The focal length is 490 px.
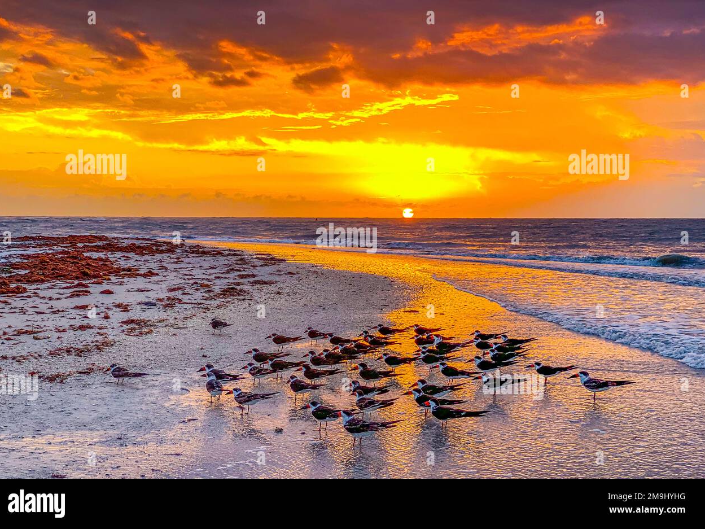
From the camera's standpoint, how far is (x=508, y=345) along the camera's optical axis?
12666mm

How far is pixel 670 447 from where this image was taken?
7.96m

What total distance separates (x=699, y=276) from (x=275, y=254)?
33241 mm

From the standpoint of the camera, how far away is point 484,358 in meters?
12.6

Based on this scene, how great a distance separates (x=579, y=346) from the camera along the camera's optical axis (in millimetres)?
14480

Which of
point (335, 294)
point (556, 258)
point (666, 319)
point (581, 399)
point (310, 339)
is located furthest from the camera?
point (556, 258)

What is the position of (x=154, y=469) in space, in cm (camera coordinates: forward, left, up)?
(694, 281, -290)

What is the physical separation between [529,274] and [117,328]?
88.3 feet

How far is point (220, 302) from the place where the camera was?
20.1m

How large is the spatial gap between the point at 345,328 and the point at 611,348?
8.07 m

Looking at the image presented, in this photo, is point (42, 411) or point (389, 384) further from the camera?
point (389, 384)

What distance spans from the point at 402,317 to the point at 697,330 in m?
9.67

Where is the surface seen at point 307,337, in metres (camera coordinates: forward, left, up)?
(15.23, 1.38, -2.26)

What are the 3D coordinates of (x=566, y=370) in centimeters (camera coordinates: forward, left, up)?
(1134, -491, -242)

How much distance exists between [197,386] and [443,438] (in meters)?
5.36

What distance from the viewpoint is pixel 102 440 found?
776 cm

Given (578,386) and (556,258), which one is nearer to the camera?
(578,386)

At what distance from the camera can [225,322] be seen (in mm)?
16169

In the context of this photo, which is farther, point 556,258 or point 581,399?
point 556,258

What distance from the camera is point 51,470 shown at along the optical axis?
6692mm

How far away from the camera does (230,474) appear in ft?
22.6
